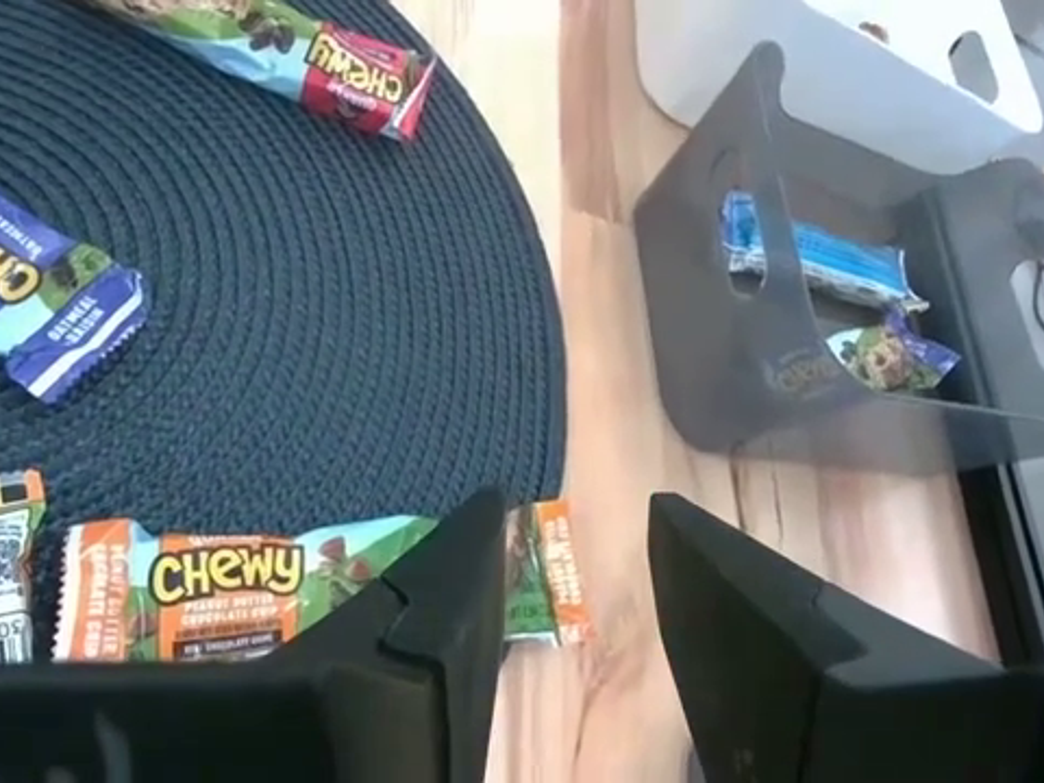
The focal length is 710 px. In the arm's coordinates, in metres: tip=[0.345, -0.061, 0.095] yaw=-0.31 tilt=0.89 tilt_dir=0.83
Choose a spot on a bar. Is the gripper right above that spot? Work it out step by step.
Bar: pixel (286, 588)
Spot straight below the gripper: (372, 604)
Offset right in the picture ~ -0.026 m
Offset up in the picture ~ 0.000 m
Picture right, in the arm's axes = (cos(yaw), sin(yaw)) = (cos(-0.31), sin(-0.31)) = (0.952, -0.305)
Picture up, in the arm's axes = (-sin(yaw), cos(yaw)) = (0.305, 0.952)
Move = offset right * picture right + offset up * picture up = -0.026 * (0.952, -0.305) + 0.000 * (0.305, 0.952) = (-0.025, 0.008) m
Target = tip + move = (0.345, -0.061) + (-0.025, 0.008) = (0.320, -0.053) m
Length of the move = sqrt((-0.025)**2 + 0.008**2) = 0.026 m
Lined up (within 0.02 m)? 0.026 >= 0.02, so no
